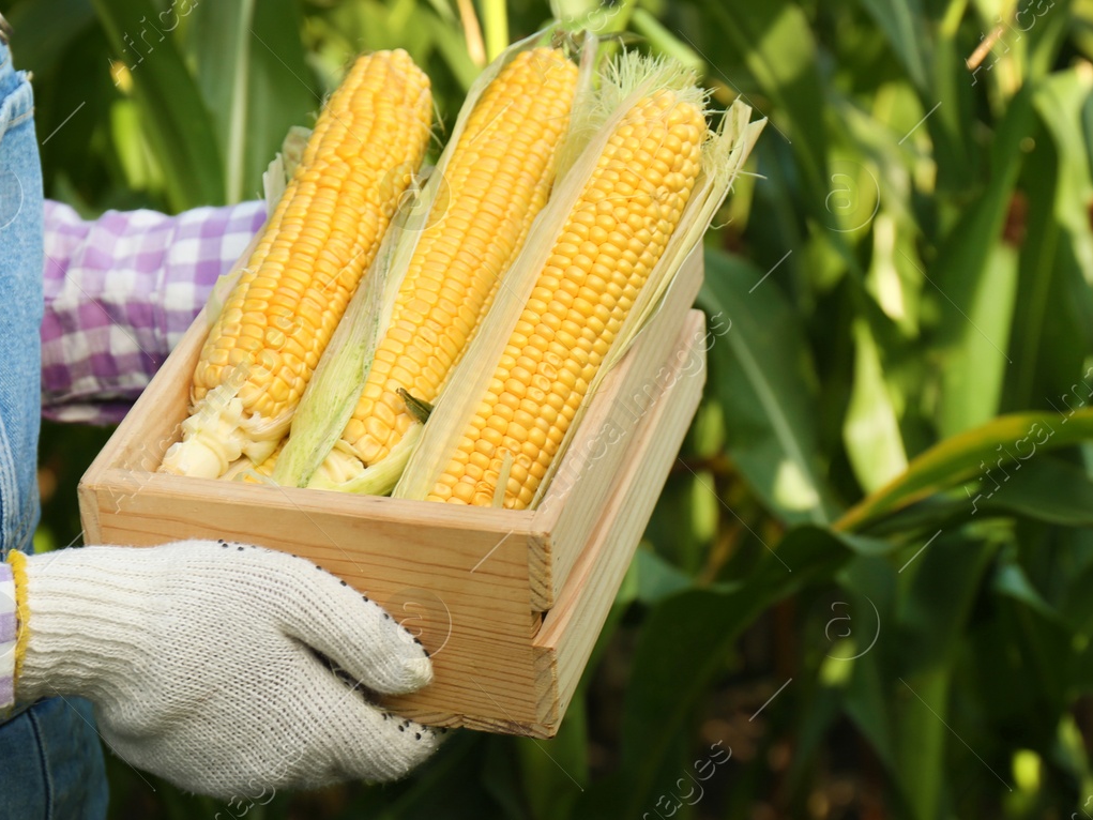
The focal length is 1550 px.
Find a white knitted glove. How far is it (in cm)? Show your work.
Position in the image: (223, 665)
Edge pixels: (30, 610), (438, 733)
Apparent size = √((438 - 30)² + (733 - 610)²) = 426 px
Physical size ≈ 17.4 cm
Depth = focal length · physical size / apparent size = 1550 · 17.4 / 426 = 63.3 cm
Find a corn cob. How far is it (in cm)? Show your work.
Position in the image: (304, 266)
Edge pixels: (198, 474), (407, 57)
Apparent size = √((407 - 198)² + (474 - 57)²) = 466 px
Physical size ≈ 21.9 cm
Depth = focal length · physical size / apparent size = 1550 · 21.9 / 466 = 72.8 cm
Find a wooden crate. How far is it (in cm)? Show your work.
Position in the image: (449, 555)
Edge pixels: (84, 529), (643, 525)
Apparent size = √((643 - 84)² + (529 - 525)²) = 559 px
Physical size ≈ 23.4 cm
Depth = focal length · physical size / apparent size = 1550 · 23.4 / 559 = 64.9 cm
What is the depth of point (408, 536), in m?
0.617
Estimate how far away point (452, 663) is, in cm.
65.3
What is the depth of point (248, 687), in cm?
63.9
